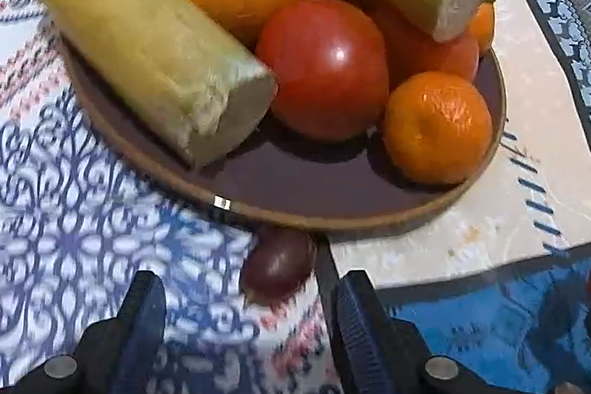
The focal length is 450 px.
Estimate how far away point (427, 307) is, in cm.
13.5
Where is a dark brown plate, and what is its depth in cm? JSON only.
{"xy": [324, 201], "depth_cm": 14.2}
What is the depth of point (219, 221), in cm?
14.0
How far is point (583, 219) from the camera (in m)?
0.163
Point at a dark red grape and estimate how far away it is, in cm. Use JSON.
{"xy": [278, 264], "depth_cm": 12.3}
